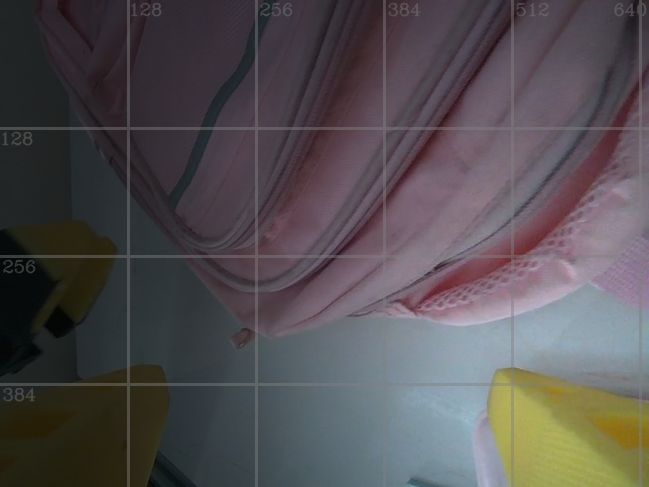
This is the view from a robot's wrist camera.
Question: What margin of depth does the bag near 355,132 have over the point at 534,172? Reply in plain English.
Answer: The difference in camera distance, the bag near 355,132 minus the point at 534,172, is 2 cm.

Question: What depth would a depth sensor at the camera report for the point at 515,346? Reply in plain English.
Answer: From the lens, the point at 515,346 is about 18 cm away.

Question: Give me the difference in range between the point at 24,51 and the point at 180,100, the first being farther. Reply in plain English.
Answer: Depth-wise, the point at 24,51 exceeds the point at 180,100 by 36 cm.

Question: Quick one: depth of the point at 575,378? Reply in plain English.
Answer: The picture puts the point at 575,378 at a depth of 17 cm.

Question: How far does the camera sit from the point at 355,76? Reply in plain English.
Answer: In this image, the depth of the point at 355,76 is roughly 16 cm.

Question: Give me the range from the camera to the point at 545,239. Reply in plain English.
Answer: Along the camera's viewing axis, the point at 545,239 is 15 cm out.

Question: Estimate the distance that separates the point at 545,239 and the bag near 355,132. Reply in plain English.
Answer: The point at 545,239 and the bag near 355,132 sit about 8 cm from each other.

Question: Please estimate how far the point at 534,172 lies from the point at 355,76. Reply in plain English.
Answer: distance from the point at 534,172 to the point at 355,76 is roughly 8 cm

